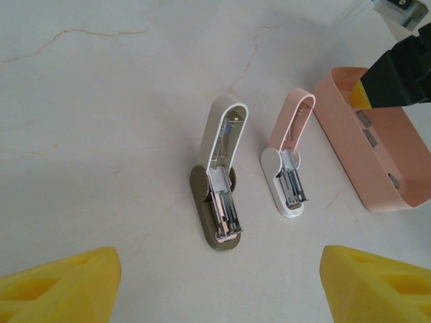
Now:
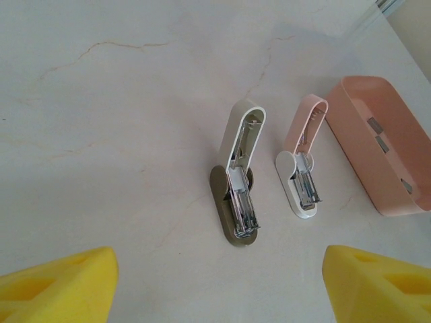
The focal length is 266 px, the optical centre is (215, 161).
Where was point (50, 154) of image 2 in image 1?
[9, 156]
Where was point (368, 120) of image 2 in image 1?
[357, 113]
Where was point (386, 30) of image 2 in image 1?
[376, 19]
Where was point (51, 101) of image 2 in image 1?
[10, 97]
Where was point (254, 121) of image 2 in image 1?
[236, 119]
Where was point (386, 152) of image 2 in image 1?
[374, 146]
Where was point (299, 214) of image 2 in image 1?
[285, 214]
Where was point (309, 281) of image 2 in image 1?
[294, 283]
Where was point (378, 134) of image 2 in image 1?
[367, 128]
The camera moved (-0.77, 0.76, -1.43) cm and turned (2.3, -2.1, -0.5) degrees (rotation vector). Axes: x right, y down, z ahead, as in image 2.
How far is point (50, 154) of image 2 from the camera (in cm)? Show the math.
In image 1: (9, 156)
Lens distortion: small
With the camera's turn undone = (9, 156) rotated by (-2.3, 2.1, 0.5) degrees = (24, 165)
Disparity in x = 24 - 50 = -26 px
Pixels from centre = 24 - 215 = -191 px
Depth = (focal length · move right - pixels from centre · move ahead) / disparity = (266 · (-0.77) - (-191) · (-1.43)) / (-26) = (-204.82 - 273.13) / (-26) = -477.95 / (-26) = 18.4 cm
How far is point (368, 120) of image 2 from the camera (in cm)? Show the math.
In image 1: (357, 113)
Lens distortion: small
With the camera's turn undone = (357, 113) rotated by (-2.3, 2.1, 0.5) degrees = (369, 124)
Disparity in y = 124 - 120 = 4 px, too small to triangulate
Depth by eye ≈ 38.7 cm
